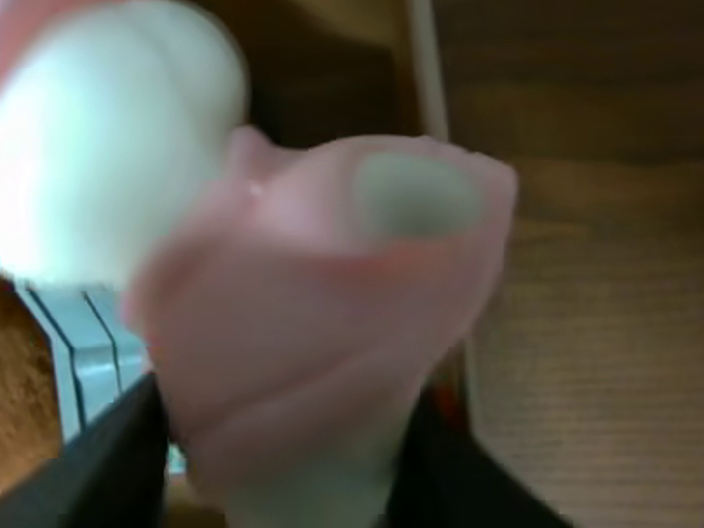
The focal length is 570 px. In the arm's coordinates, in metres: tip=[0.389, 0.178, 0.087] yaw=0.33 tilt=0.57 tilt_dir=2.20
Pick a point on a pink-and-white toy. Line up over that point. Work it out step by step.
Pink-and-white toy: at (142, 178)
Where the gripper would land: (274, 419)
Error right in the picture ≈ -0.019 m
Error up in the picture ≈ 0.039 m
Picture right, in the arm's axes = (cos(yaw), sin(yaw)) = (cos(0.33), sin(0.33)) = (0.946, 0.324)
Picture up, in the arm's axes = (-sin(yaw), cos(yaw)) = (-0.324, 0.946)
Move = error right × picture right + error up × picture up = -0.019 × (0.946, 0.324) + 0.039 × (-0.324, 0.946) = (-0.031, 0.031) m
Target = tip + move = (0.389, 0.178) + (-0.031, 0.031) = (0.358, 0.209) m
Length of the move = √((-0.031)² + 0.031²) = 0.044 m
Lined up to begin with (within 0.02 m)? 0.044 ≥ 0.02, so no
